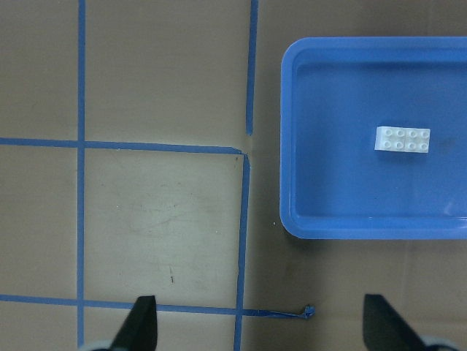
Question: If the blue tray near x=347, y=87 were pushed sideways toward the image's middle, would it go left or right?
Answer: Left

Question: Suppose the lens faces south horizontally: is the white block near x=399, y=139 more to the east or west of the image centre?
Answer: West

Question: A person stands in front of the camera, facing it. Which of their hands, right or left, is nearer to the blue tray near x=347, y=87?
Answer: Left

